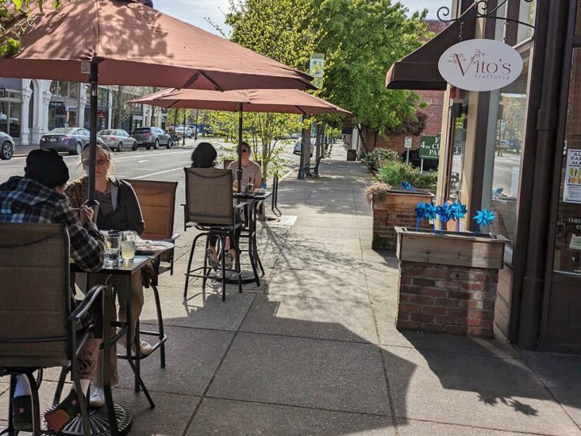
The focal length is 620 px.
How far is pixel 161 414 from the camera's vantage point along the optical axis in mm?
3765

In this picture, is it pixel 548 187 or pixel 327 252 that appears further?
pixel 327 252

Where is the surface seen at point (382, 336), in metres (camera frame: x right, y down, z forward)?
(0.78, 1.00, 5.37)

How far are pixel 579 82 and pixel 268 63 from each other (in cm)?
262

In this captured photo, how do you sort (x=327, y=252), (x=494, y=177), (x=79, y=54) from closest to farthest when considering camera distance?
(x=79, y=54), (x=494, y=177), (x=327, y=252)

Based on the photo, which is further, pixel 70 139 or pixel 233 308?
pixel 70 139

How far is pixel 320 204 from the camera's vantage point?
15.4 metres

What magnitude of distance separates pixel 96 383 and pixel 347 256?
5.49 m

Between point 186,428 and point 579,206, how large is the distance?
147 inches

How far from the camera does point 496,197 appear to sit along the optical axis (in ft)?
22.2

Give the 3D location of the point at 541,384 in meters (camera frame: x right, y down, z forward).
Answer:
(1.78, 1.18, 4.56)

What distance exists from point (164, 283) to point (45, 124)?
36748mm

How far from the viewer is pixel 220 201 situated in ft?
21.5

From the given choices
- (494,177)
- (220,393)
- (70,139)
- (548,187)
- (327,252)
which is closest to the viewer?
(220,393)

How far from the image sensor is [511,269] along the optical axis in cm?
552

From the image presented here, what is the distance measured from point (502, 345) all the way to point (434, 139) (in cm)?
945

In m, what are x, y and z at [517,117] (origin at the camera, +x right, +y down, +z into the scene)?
(2.22, -0.99, 6.19)

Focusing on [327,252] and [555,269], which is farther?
[327,252]

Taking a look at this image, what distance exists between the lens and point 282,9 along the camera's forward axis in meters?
13.2

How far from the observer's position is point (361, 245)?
391 inches

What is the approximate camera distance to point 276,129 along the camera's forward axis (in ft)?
44.2

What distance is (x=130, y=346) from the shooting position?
12.9ft

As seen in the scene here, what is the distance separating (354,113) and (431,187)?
10.1 metres
